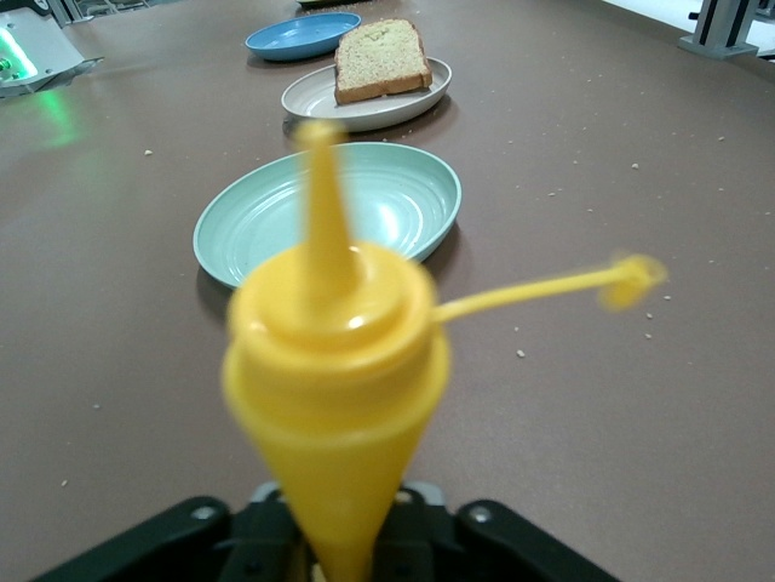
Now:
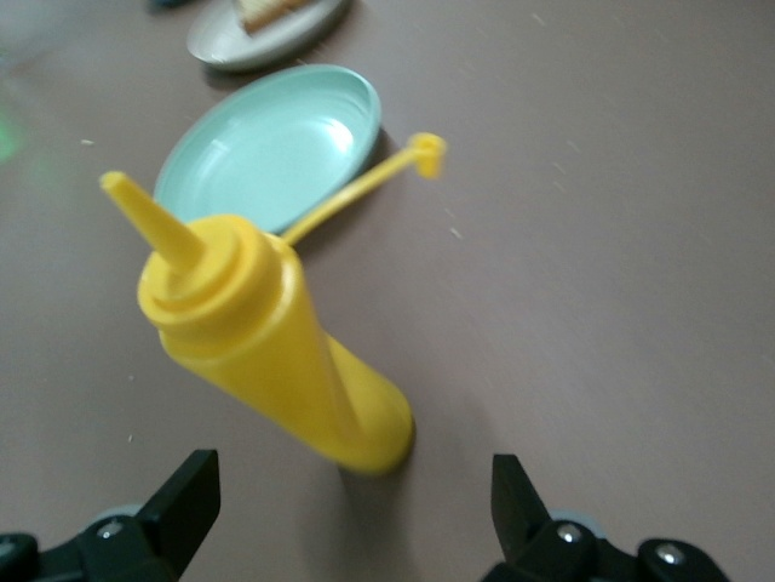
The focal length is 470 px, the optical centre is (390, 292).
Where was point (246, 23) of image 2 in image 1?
[341, 94]
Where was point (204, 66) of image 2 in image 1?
[288, 118]
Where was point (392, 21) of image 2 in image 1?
[485, 130]
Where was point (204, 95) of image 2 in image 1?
[279, 143]
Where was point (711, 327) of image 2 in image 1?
out of view
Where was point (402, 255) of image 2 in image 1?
[455, 361]
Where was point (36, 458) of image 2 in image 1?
out of view
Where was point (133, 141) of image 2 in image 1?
[194, 163]
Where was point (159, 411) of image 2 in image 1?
[113, 460]
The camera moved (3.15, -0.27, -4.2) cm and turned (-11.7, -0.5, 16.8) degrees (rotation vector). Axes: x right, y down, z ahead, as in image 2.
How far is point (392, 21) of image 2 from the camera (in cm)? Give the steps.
Match in image 1: (485, 130)
Lens distortion: small
Corrected for the turn = (485, 130) rotated by (11.7, 0.5, -16.8) degrees = (428, -11)
Shift in x = 428 - 392 = 36 px
Pixels from centre = 428 - 390 = 38 px
Depth = (focal length × move right - pixels from centre × move ahead) / shift = (470 × 3.15 - 38 × (-4.2)) / 36 = (1480.5 - (-159.6)) / 36 = 1640.1 / 36 = 45.6 cm
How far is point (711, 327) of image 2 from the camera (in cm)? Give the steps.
Match in image 1: out of view, so can't triangulate
Depth ≈ 21.6 cm
